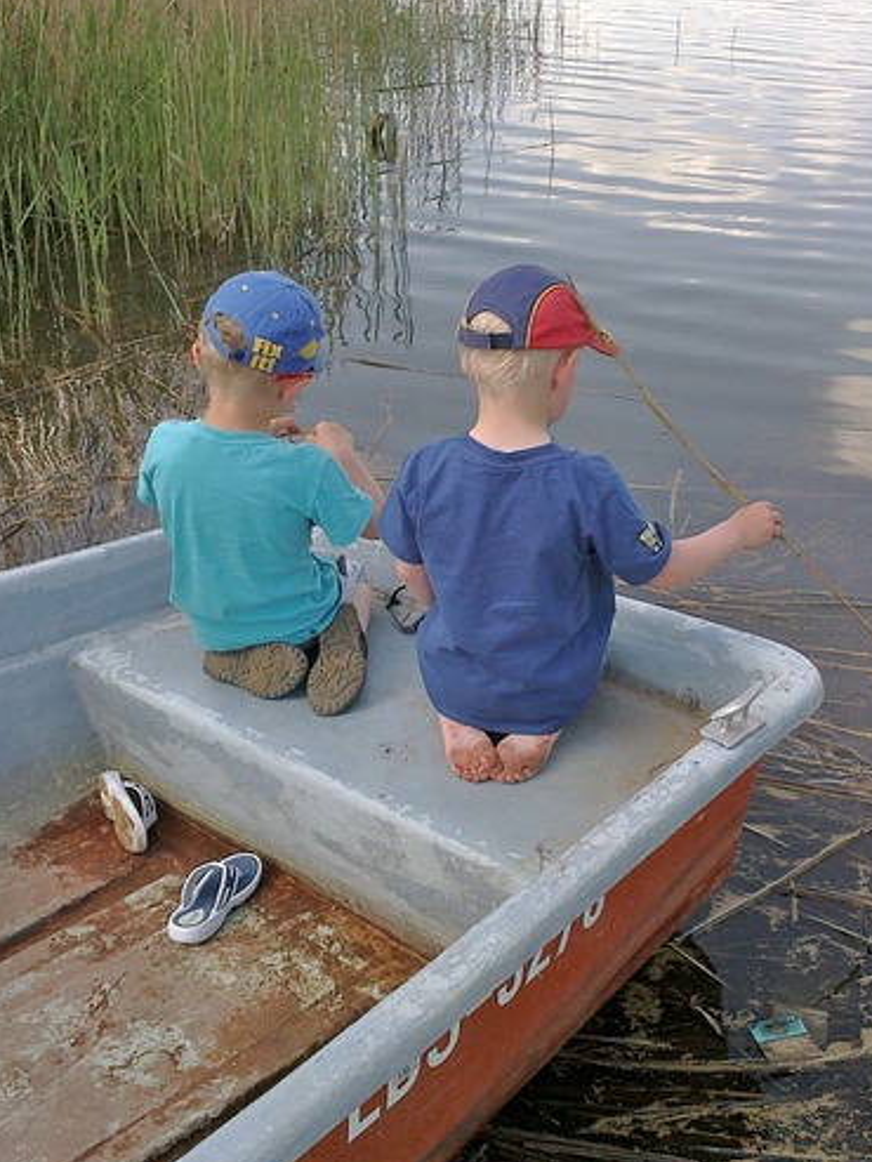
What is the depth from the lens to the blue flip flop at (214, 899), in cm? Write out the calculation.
Opposite edges: (253, 853), (170, 940)
Actual size across the line of sight ≈ 23.7 cm
Size in pixels = sqrt((253 - 170)^2 + (940 - 853)^2) = 120 px
Focal length ≈ 1280 px
Depth = focal length * actual size / size in pixels = 1280 * 23.7 / 120 = 252.8 cm
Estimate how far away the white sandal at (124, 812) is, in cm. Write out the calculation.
Opposite edges: (104, 772), (144, 853)
Actual size across the line of sight ≈ 19.5 cm
Size in pixels = sqrt((144 - 104)^2 + (853 - 772)^2) = 90 px
Depth = focal length * actual size / size in pixels = 1280 * 19.5 / 90 = 277.3 cm
